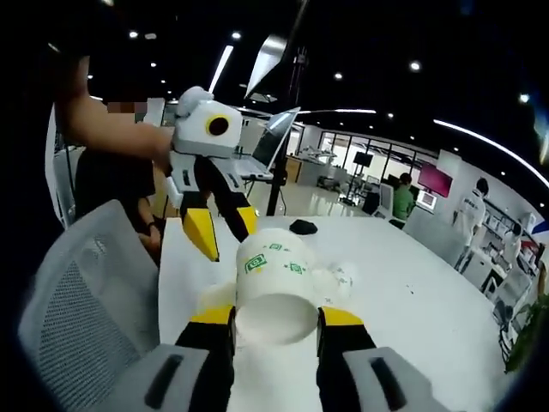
> Please estimate how far the cup @ (277, 284) lies from the point at (184, 130).
[A] 2 in [B] 4 in [C] 7 in
C
> Tell me: the cup @ (277, 284) or the point at (409, 281), which is nearer the camera?
[A] the point at (409, 281) [B] the cup @ (277, 284)
B
> depth of the point at (298, 179)
[A] 376 in [B] 187 in
B
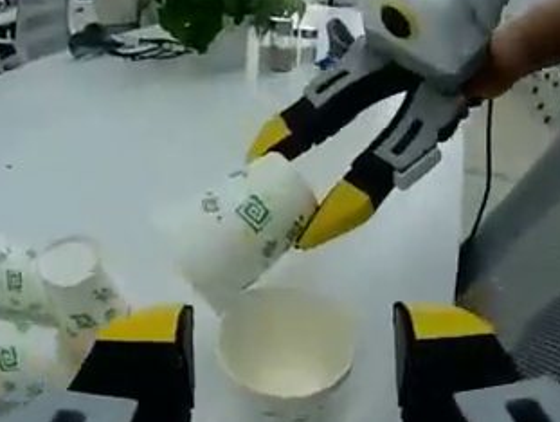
> Please estimate how far the point at (364, 314) lies from the point at (479, 260).
[A] 6 in [B] 3 in [C] 12 in [D] 1 in
A
> Tell me: the point at (18, 285) or the paper cup @ (234, 231), which is nearer the camera?
[A] the paper cup @ (234, 231) [B] the point at (18, 285)
A
> depth of the point at (27, 238)
[A] 14 in [B] 27 in [C] 8 in
A
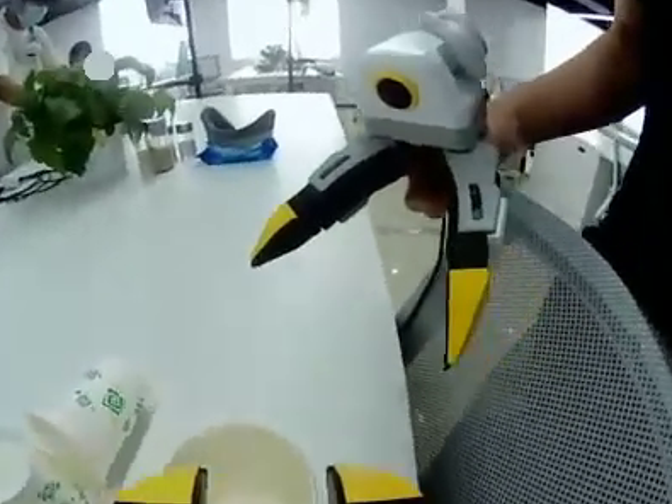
> Please estimate how far the potted plant @ (75, 114) lies from the point at (393, 431).
[A] 136 in [B] 29 in [C] 63 in [D] 295 in
B
> Tell me: the point at (512, 50) or the potted plant @ (75, 114), which is nearer the camera?
[A] the potted plant @ (75, 114) [B] the point at (512, 50)
A
> depth of the point at (380, 155)
[A] 10 in [B] 15 in
A
